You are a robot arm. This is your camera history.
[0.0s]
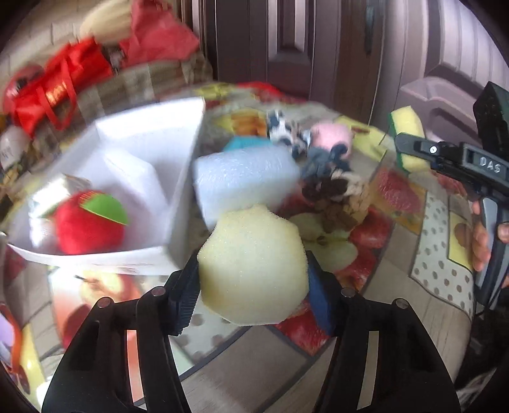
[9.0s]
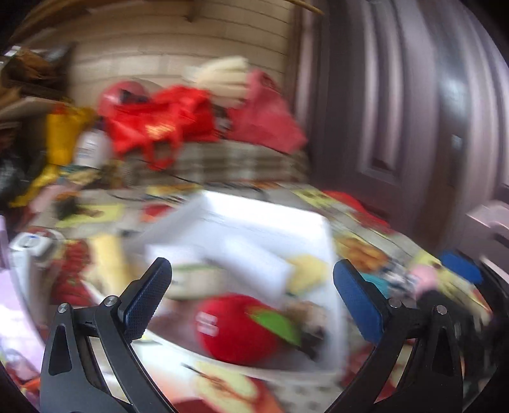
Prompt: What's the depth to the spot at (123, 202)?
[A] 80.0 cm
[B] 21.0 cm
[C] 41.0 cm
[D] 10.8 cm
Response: C

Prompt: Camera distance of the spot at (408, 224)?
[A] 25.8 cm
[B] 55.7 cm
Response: B

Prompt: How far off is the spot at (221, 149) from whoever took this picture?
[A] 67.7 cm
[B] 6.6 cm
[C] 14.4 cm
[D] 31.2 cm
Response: A

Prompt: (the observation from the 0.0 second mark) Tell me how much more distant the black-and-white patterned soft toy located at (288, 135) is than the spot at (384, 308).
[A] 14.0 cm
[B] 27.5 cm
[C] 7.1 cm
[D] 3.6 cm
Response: A

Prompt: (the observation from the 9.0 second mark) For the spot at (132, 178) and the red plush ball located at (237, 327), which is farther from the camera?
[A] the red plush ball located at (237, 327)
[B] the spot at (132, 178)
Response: B

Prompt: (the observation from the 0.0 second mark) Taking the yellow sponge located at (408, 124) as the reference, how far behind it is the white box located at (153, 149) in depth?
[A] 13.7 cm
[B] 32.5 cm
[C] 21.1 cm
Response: A

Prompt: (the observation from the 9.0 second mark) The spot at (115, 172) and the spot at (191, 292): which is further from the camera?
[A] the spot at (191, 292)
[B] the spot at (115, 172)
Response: B

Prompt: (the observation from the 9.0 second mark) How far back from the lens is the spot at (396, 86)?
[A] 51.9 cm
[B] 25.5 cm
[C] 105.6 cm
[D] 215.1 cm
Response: A

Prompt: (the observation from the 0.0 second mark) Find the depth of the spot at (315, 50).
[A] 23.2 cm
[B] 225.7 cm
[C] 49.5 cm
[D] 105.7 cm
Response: C

